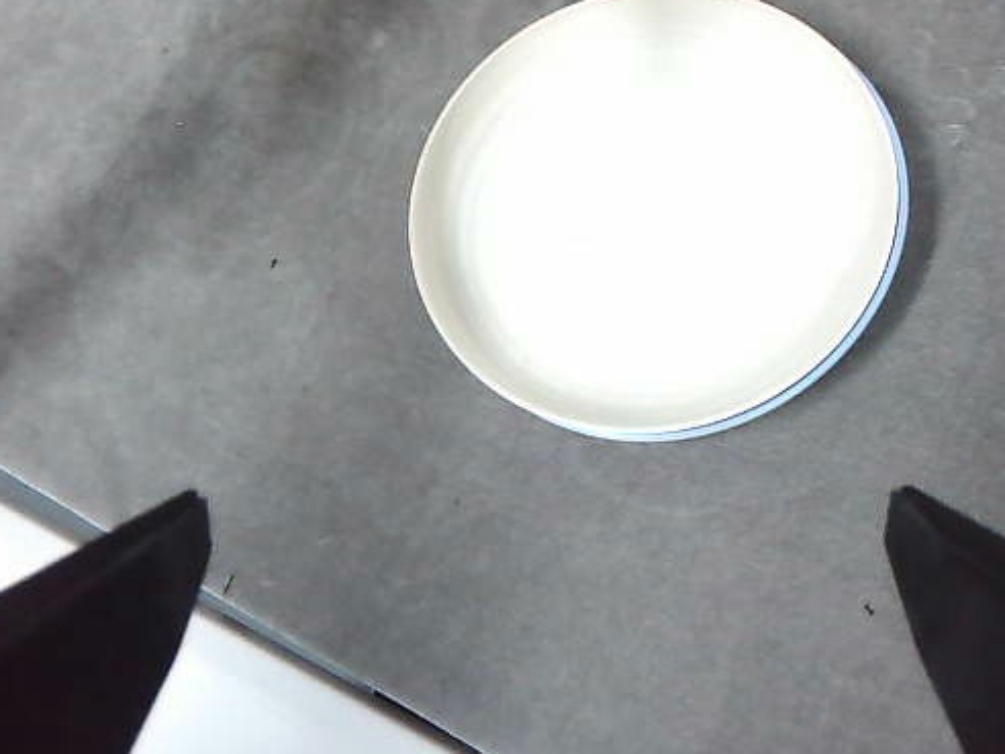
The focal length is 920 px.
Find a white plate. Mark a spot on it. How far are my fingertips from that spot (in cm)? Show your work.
Where the fingertips would meet: at (554, 519), depth ~ 12.3 cm
White plate: at (660, 203), depth ~ 40.8 cm
Forward = object depth - fingertip depth = 40.8 - 12.3 = 28.5 cm
Right of the fingertips ~ 4.9 cm
Down from the fingertips ~ -7.2 cm
Total distance = sqrt(forward**2 + right**2 + down**2) = sqrt(28.5**2 + 4.9**2 + (-7.2)**2) = 29.8 cm
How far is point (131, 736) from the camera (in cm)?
10.6
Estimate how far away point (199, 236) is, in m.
0.497
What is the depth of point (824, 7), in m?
0.422
